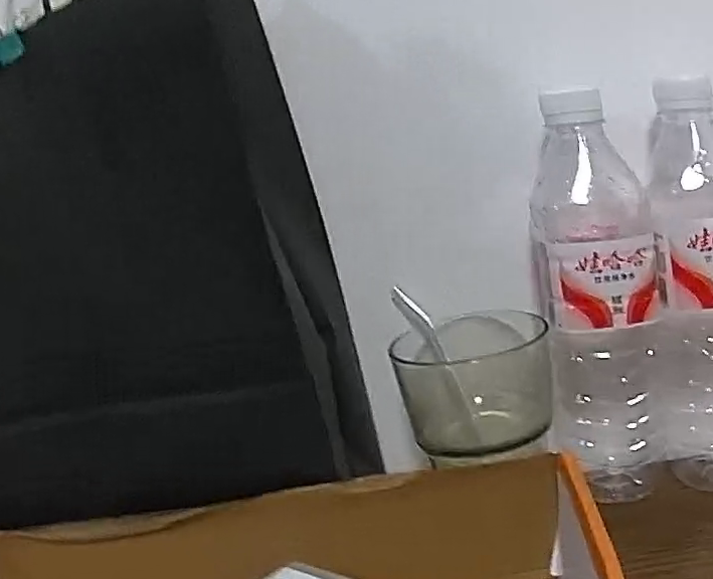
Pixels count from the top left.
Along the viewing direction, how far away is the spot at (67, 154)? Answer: 0.33 m, roughly.
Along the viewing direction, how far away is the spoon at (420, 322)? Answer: 0.43 m, roughly.
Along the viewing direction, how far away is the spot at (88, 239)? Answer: 0.34 m, roughly.
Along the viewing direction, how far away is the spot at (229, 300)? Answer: 0.33 m, roughly.
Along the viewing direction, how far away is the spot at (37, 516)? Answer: 0.37 m, roughly.
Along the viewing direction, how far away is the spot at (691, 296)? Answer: 0.36 m, roughly.
